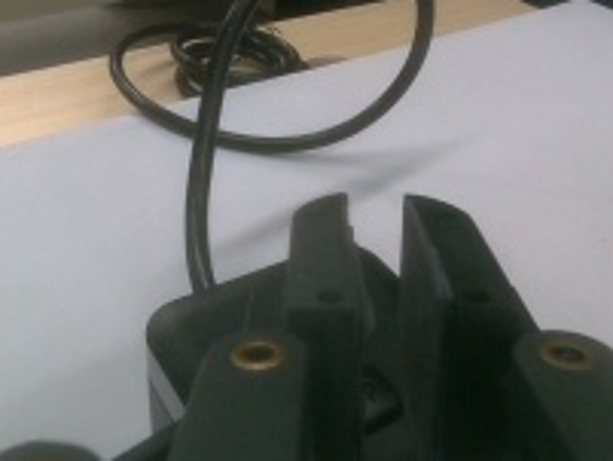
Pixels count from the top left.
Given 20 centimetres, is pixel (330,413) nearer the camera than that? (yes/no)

yes

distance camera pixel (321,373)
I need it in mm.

79

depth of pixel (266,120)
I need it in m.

0.318

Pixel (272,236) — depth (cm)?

25.3

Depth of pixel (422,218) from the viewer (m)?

0.100

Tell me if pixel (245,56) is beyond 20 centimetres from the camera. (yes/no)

yes

